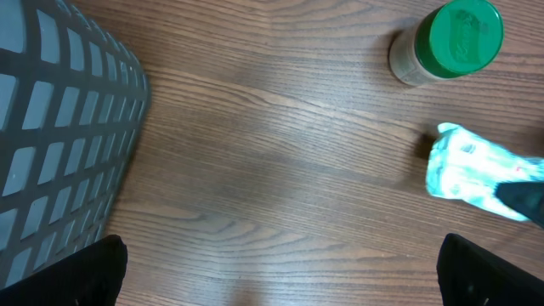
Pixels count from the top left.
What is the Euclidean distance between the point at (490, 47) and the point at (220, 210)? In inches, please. Roughly 12.6 inches.
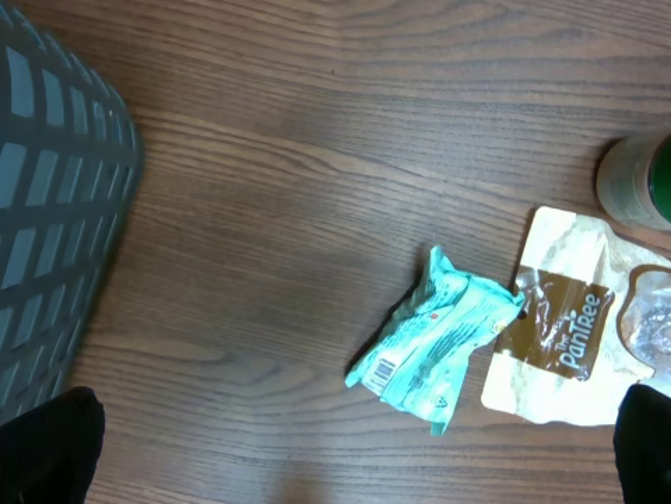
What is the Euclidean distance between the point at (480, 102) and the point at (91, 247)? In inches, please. Roughly 10.7 inches.
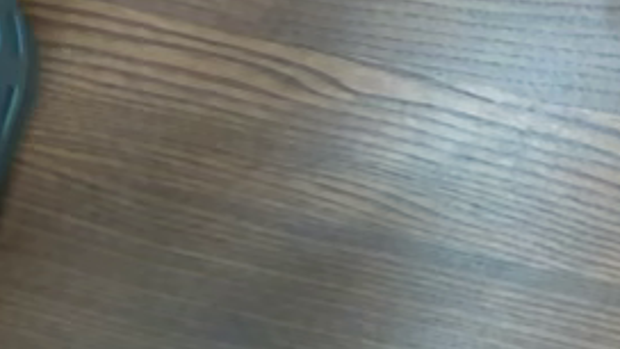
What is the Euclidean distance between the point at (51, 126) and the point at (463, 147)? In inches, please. Roughly 7.2 inches.
